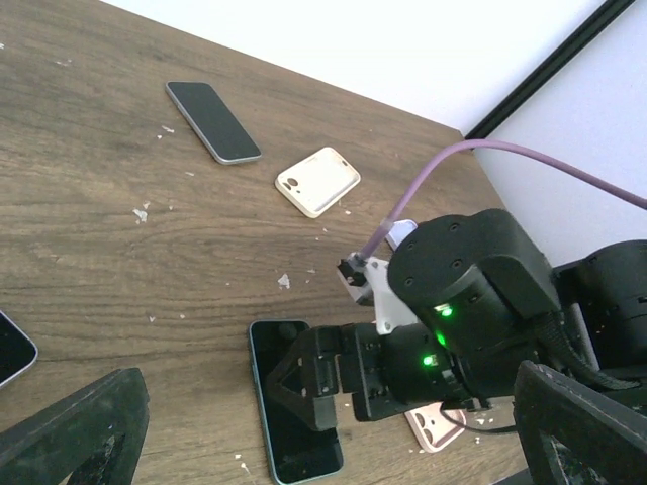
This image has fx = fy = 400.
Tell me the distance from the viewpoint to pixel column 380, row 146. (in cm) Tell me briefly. The camera is 74.1 cm from pixel column 380, row 146.
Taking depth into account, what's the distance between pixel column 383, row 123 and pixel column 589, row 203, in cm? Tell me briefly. approx 45.0 cm
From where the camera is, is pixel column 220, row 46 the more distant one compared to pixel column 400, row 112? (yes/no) No.
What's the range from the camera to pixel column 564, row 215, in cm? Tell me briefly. About 83.5 cm from the camera.
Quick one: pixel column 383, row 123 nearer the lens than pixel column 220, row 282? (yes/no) No.
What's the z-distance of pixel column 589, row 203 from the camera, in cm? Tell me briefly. It's roughly 79.7 cm from the lens.
